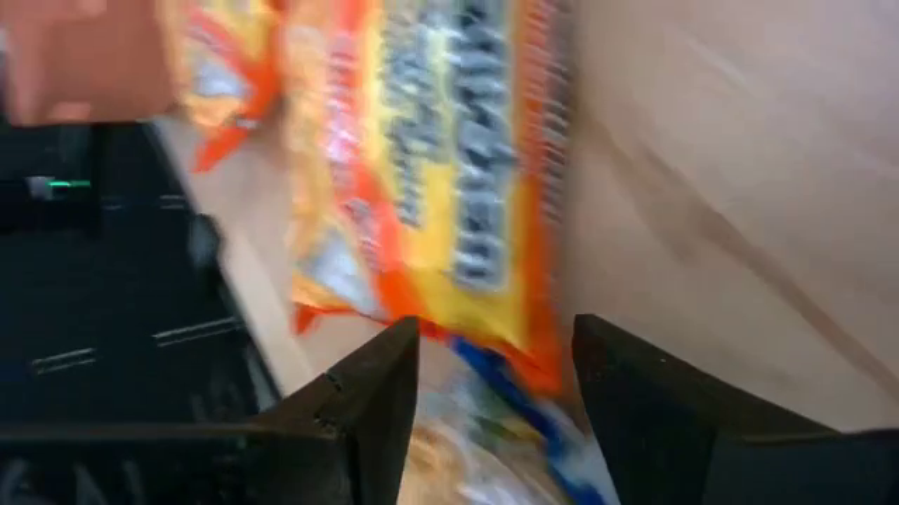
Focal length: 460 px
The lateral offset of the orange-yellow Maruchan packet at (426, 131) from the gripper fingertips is 1.7 centimetres left.
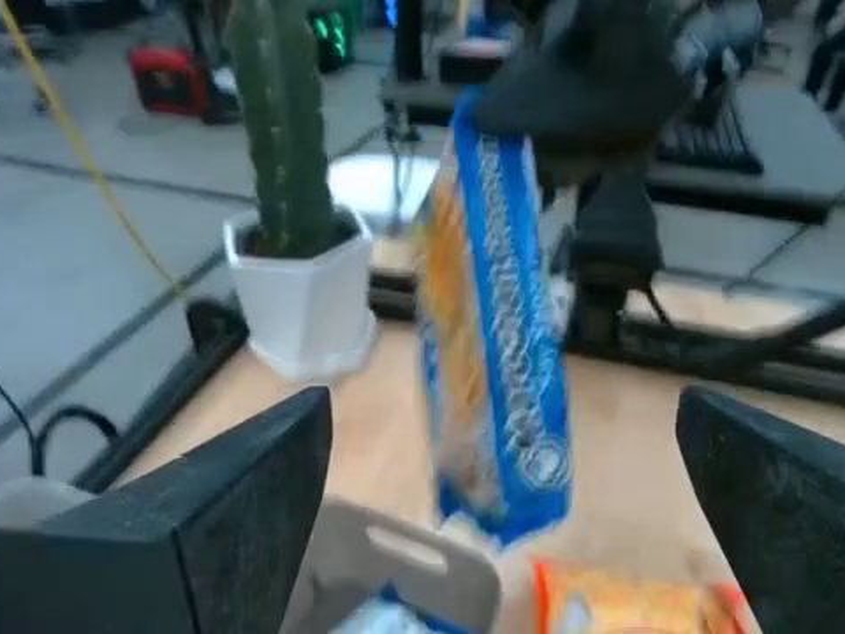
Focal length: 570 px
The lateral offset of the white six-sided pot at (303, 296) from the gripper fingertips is 14.9 centimetres left.
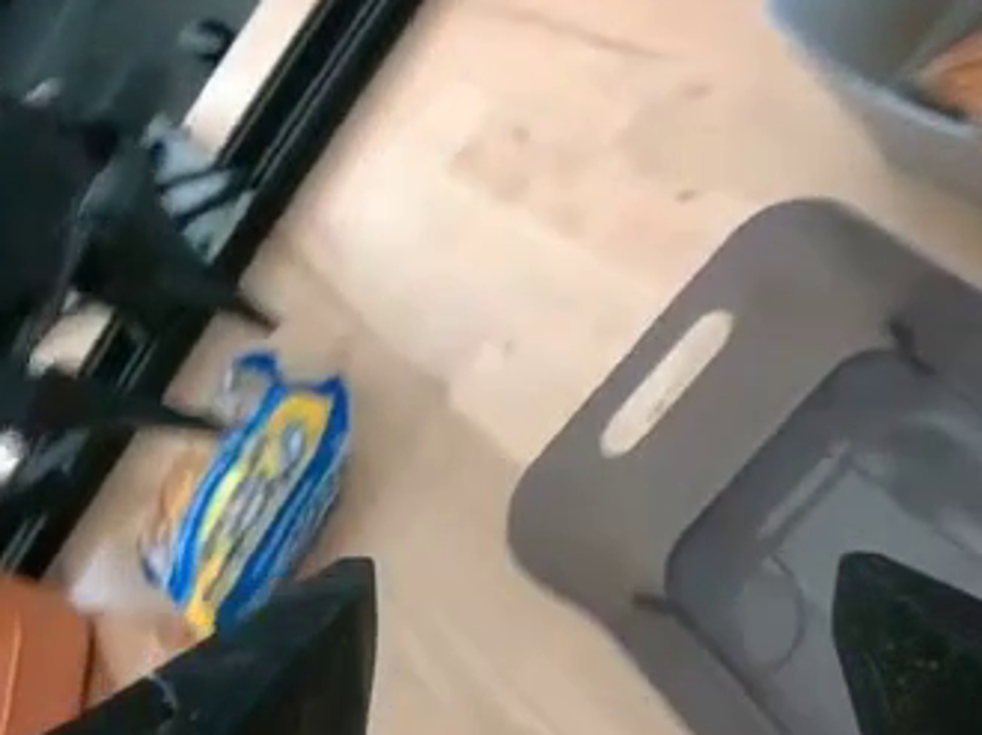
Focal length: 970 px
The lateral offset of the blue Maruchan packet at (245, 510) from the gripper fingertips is 13.5 centimetres left.
